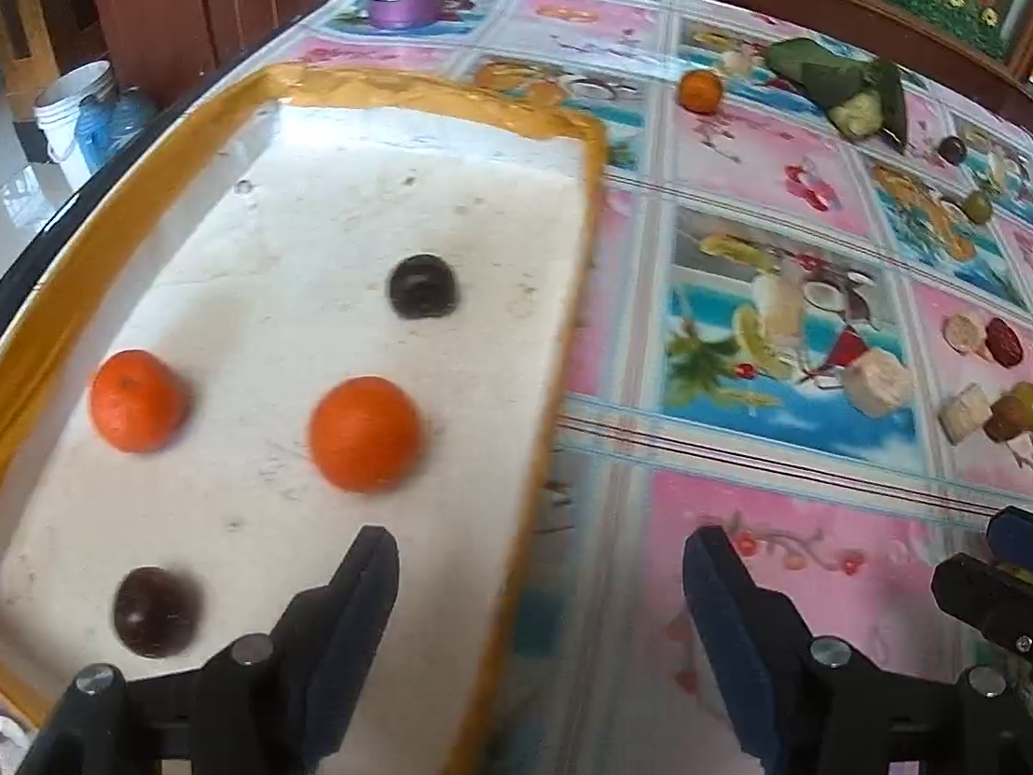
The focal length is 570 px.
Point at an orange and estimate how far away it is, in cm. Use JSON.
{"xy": [363, 424], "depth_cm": 15.2}
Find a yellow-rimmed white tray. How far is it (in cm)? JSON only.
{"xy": [244, 252], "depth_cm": 22.5}
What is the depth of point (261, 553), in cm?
15.7
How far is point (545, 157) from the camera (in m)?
0.265
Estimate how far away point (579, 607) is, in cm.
16.2
